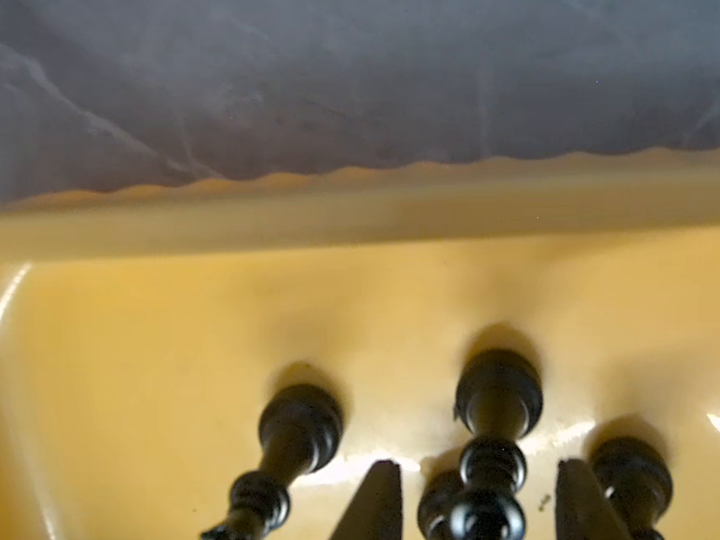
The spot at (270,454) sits 5.5 inches from the camera.
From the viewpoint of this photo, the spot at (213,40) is 5.1 inches away.
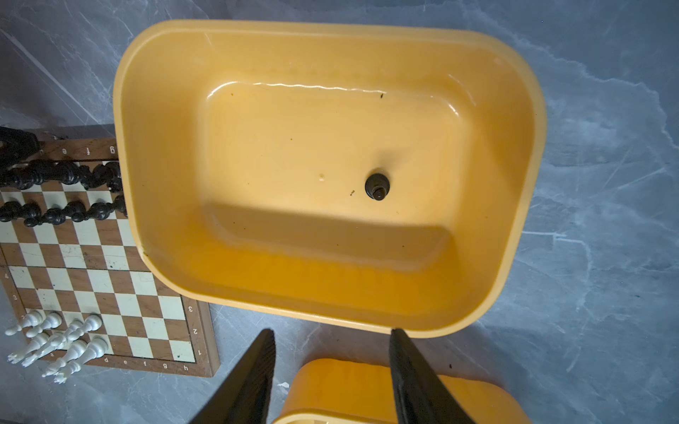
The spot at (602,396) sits 8.6 inches from the camera.
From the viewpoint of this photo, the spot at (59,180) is 8.4 inches away.
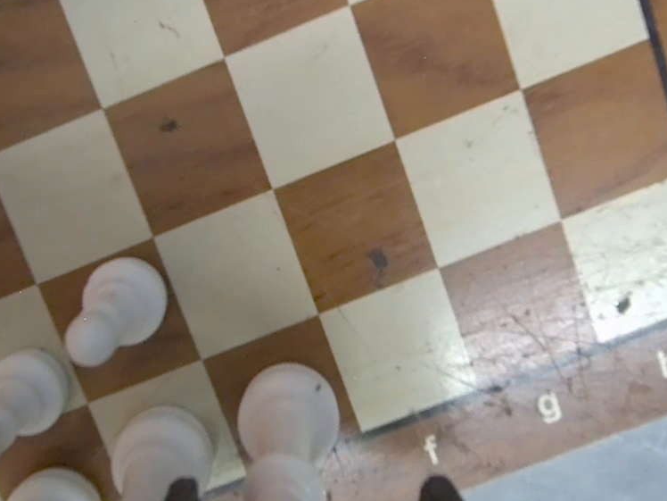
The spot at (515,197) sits 4.7 inches from the camera.
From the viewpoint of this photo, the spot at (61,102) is 4.4 inches away.
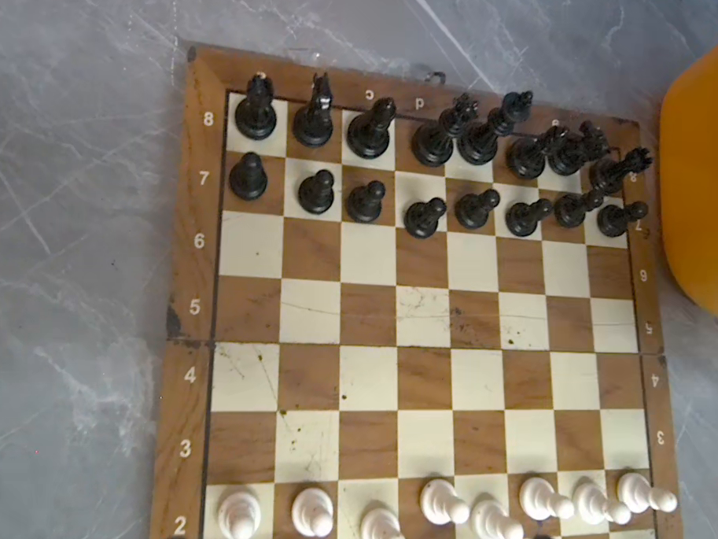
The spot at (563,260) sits 10.4 inches from the camera.
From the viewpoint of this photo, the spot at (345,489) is 8.4 inches away.
